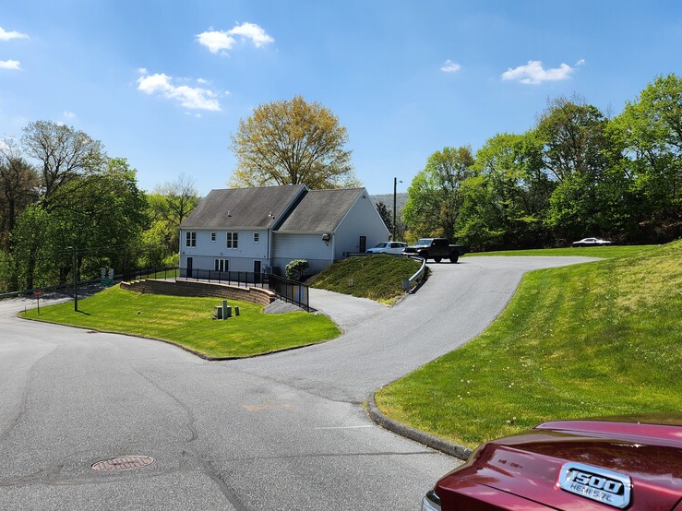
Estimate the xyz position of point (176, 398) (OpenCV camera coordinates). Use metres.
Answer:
(-3.38, 2.93, 11.27)

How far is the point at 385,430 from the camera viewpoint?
8.60m

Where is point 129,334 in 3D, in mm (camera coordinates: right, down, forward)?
(-13886, 5184, 36008)

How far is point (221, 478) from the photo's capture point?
6095 millimetres

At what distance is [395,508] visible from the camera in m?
5.26

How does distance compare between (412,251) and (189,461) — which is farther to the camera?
(412,251)

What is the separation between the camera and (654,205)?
2104 inches

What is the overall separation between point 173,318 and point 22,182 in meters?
38.5

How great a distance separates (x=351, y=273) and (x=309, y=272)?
7.87 m

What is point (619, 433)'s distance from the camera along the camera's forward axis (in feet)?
8.34

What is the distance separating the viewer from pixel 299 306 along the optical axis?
31602 mm

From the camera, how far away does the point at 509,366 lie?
13602 mm

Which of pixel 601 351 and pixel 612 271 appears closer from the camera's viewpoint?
pixel 601 351

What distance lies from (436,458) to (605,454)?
499cm

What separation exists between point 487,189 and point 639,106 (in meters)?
17.2

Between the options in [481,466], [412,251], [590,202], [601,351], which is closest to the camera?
[481,466]

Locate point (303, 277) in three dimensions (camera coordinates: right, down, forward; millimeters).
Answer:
(-3205, 1838, 46345)

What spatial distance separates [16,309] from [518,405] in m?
59.1

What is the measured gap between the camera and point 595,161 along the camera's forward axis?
58525 millimetres

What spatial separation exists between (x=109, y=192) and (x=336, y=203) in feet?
111

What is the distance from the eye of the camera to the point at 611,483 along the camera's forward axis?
200cm

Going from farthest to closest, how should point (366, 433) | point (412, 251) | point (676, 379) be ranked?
point (412, 251)
point (676, 379)
point (366, 433)

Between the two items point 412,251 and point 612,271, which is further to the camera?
point 412,251
